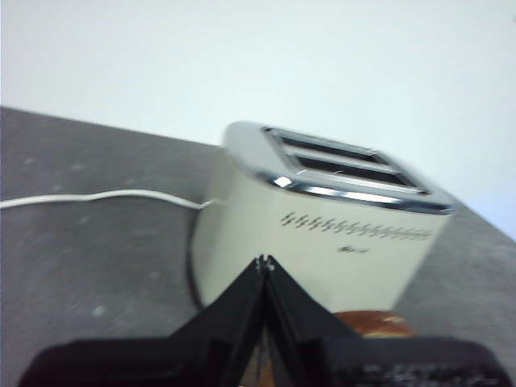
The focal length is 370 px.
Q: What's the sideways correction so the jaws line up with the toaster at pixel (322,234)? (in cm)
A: 5.3 cm right.
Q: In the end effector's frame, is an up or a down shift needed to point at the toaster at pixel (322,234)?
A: Down.
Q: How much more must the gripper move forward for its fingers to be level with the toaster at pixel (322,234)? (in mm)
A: 179 mm.
